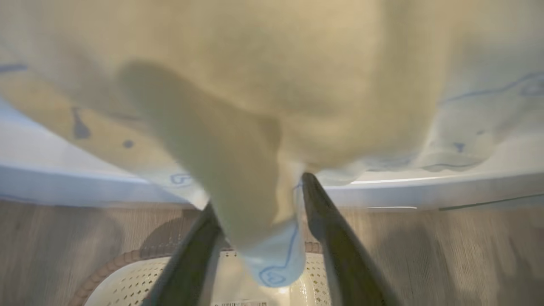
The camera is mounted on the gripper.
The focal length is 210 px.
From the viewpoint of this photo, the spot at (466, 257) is 0.429 m away.
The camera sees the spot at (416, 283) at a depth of 0.388 m.
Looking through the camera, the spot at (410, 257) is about 0.402 m away.
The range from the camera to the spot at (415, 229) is 0.424 m.
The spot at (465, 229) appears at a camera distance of 0.451 m.
